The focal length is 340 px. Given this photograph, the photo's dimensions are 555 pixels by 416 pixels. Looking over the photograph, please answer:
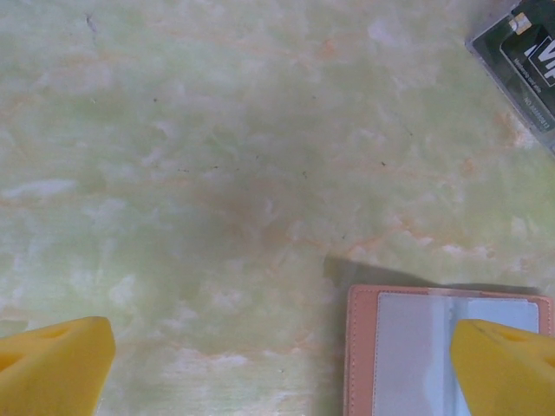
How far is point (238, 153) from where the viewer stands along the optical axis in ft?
0.62

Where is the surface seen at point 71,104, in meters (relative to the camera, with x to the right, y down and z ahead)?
(-0.103, -0.051, 0.168)

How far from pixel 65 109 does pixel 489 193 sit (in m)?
0.26

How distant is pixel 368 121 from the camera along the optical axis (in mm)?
213

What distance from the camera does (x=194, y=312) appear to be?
0.17 meters

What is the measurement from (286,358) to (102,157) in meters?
0.14

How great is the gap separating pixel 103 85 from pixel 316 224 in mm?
135

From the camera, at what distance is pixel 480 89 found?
24.1 centimetres

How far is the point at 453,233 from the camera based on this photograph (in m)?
0.22

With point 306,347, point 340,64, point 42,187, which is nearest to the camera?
point 42,187

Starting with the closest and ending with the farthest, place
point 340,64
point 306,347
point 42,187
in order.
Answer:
1. point 42,187
2. point 306,347
3. point 340,64

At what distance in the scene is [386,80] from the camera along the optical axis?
0.723ft

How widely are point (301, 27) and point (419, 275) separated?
0.17m

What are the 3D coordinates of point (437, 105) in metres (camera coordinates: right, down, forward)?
(0.108, -0.069, 0.229)

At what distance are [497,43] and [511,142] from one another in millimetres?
69

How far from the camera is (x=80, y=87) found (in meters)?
0.17

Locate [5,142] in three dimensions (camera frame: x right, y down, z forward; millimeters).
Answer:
(-128, -31, 158)

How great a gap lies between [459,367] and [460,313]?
131 millimetres

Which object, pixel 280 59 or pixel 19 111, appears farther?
pixel 280 59

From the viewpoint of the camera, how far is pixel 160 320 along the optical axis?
0.548 ft

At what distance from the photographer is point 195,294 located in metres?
0.17

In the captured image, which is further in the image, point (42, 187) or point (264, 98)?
point (264, 98)
